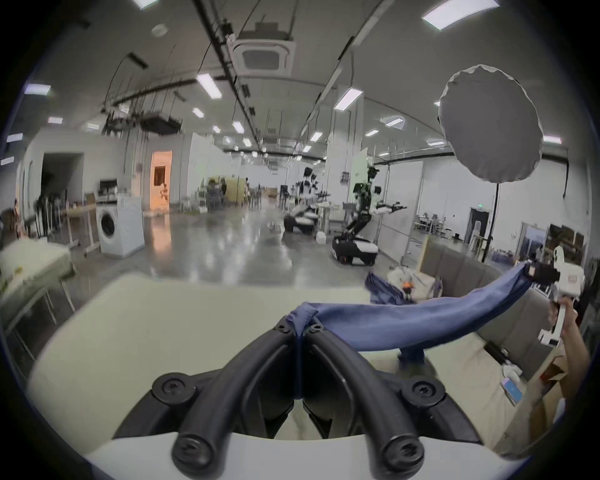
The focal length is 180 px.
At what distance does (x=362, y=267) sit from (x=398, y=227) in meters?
1.070

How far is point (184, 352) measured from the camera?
0.409 m

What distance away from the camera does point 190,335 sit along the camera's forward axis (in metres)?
0.485

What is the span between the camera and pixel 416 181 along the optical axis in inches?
93.41

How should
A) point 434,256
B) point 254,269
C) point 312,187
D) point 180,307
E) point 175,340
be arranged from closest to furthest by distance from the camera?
point 175,340, point 180,307, point 434,256, point 254,269, point 312,187

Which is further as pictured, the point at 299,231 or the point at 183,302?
the point at 299,231

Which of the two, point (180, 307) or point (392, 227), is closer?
point (180, 307)

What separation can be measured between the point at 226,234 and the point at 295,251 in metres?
1.477

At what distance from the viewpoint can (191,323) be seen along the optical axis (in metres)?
0.542

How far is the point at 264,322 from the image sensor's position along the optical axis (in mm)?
639

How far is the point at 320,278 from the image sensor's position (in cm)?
220.8

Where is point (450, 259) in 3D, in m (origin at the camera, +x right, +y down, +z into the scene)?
(0.922, 0.116, 0.832)

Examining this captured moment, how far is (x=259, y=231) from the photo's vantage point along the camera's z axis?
3889 millimetres

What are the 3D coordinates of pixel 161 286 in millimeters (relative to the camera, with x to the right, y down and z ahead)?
(-696, 229, 696)

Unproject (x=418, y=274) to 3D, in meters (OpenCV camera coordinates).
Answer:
(0.756, 0.213, 0.961)

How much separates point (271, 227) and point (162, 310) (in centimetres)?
383.6

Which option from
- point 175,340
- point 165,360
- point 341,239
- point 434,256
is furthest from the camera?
point 341,239

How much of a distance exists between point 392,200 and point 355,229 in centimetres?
116.7

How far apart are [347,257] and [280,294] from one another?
1.934 meters

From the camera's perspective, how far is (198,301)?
674 mm

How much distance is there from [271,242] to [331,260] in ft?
3.841

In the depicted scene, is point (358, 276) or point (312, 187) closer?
point (358, 276)

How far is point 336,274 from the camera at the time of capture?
2.353m
